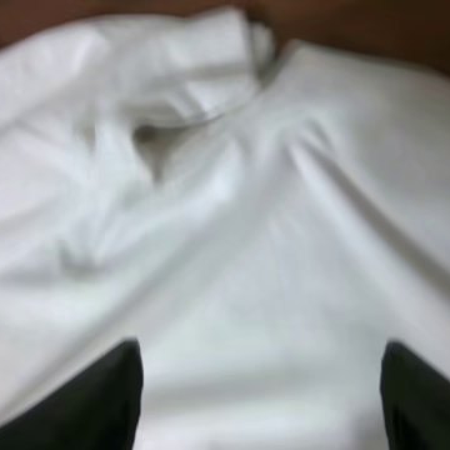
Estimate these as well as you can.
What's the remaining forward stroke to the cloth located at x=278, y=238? The cloth located at x=278, y=238 is 12.9 cm ahead.
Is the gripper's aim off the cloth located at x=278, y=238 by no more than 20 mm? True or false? false
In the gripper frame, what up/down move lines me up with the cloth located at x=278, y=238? You'd move 2.9 cm down.
